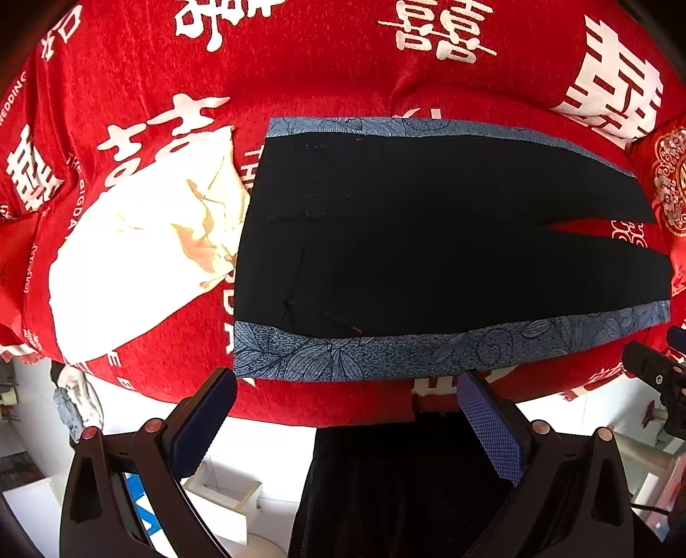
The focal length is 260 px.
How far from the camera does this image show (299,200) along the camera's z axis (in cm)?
29.8

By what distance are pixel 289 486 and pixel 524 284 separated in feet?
2.85

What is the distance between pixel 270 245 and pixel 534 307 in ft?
1.04

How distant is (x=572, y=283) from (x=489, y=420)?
1.010ft

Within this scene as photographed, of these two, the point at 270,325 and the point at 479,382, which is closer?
the point at 479,382

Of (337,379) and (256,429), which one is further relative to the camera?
(256,429)

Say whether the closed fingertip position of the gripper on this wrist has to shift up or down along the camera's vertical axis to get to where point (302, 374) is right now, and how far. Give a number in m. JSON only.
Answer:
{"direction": "down", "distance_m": 0.049}

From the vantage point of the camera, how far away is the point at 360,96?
14.59 inches

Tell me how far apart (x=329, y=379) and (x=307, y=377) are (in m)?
0.02

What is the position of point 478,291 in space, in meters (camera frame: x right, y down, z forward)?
(0.145, 0.000, 0.270)

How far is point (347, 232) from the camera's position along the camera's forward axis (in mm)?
288

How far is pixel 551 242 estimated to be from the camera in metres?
0.27

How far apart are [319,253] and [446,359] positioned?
17.9cm

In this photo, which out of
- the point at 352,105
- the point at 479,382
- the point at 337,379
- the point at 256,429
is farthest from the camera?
the point at 256,429

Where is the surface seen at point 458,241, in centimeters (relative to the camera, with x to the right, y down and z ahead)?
(12.8, -5.8, 28.5)

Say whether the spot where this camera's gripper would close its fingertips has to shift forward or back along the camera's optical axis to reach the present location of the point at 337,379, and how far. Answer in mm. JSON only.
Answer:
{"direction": "forward", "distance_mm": 130}

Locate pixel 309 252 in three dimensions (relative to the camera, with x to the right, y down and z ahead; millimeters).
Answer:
(-40, -42, 282)

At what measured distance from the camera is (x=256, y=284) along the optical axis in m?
0.27

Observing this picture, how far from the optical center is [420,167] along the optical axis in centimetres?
31.5

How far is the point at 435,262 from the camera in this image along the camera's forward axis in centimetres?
28.0

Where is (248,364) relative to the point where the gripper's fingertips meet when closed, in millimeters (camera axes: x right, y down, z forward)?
(-99, 39, 120)

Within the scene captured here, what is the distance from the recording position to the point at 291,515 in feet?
2.23

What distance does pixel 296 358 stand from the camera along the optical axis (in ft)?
0.86

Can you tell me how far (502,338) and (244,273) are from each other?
299 mm

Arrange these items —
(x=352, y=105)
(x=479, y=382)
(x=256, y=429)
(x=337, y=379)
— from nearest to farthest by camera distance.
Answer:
(x=479, y=382) < (x=337, y=379) < (x=352, y=105) < (x=256, y=429)

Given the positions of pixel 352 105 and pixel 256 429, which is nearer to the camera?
pixel 352 105

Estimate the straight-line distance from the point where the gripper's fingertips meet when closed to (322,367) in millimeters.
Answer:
137
